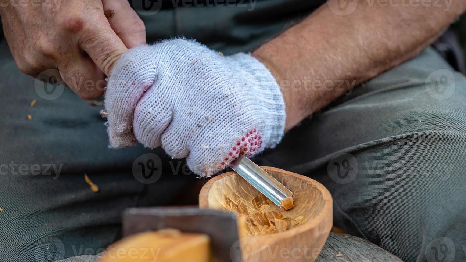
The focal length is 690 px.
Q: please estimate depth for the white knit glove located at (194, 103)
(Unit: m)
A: The depth is 0.516 m.
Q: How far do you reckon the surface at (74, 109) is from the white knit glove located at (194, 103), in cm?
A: That's roughly 20.9 cm.
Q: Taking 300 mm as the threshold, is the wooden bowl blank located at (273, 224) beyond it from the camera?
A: yes
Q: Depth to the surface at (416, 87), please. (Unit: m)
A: It's 0.656 m away.
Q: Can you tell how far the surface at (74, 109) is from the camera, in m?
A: 0.676 m, roughly.
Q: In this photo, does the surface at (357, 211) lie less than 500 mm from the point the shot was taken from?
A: no
